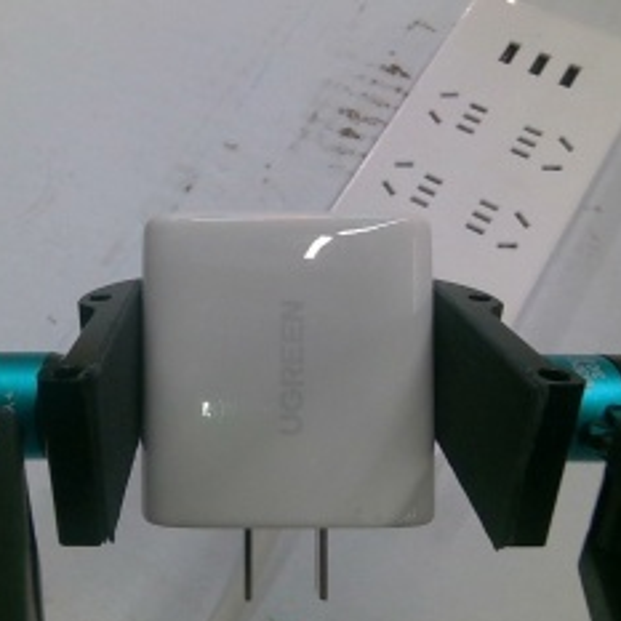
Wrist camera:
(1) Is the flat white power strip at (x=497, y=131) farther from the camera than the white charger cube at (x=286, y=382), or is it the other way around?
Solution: flat white power strip
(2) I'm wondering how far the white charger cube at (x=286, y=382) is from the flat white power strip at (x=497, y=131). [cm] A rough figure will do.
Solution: 21
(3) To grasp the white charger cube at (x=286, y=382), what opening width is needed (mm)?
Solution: 46
